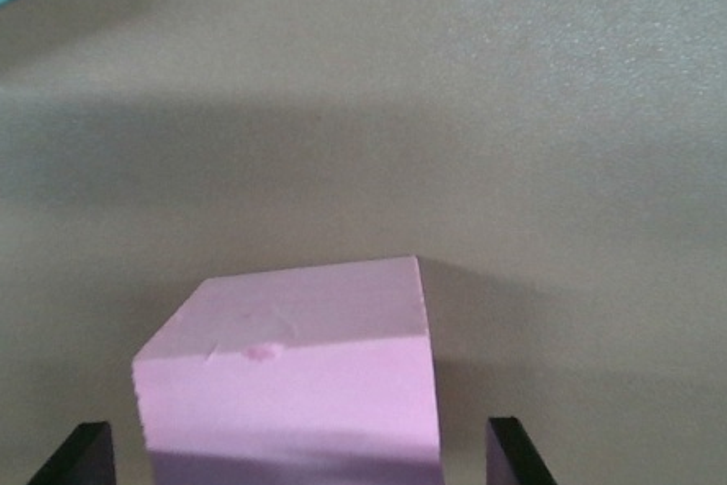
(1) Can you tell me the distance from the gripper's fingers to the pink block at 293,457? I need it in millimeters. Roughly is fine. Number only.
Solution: 43
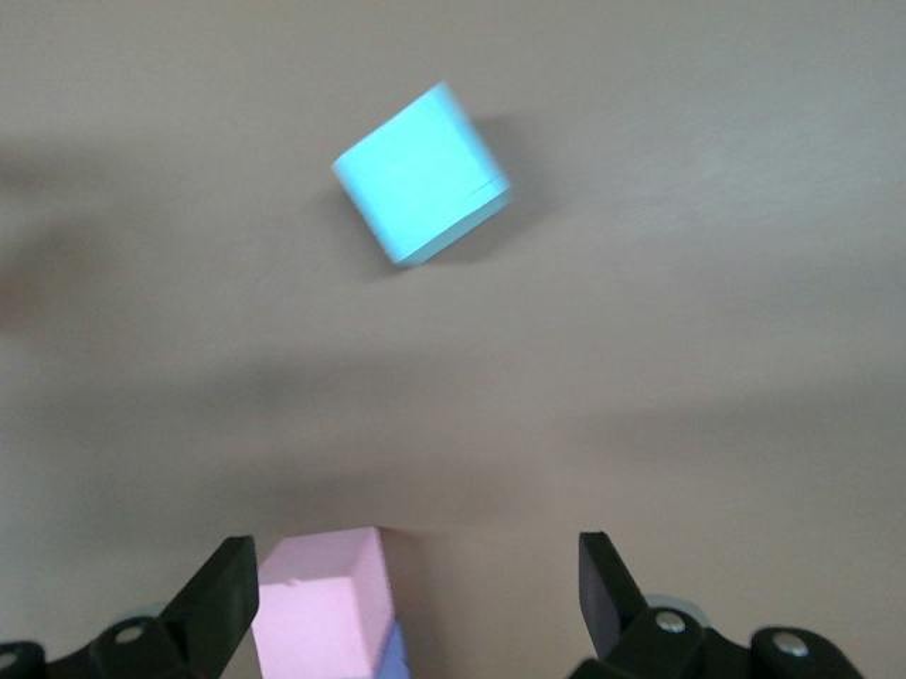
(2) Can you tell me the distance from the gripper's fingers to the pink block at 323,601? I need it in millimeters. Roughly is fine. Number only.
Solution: 140
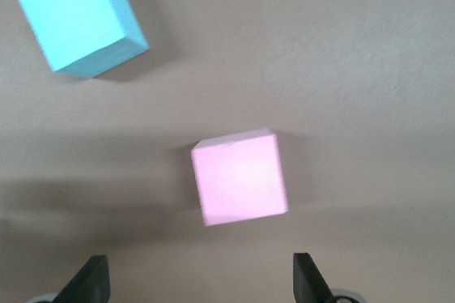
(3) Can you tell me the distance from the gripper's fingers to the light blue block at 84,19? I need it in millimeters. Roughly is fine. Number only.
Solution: 176
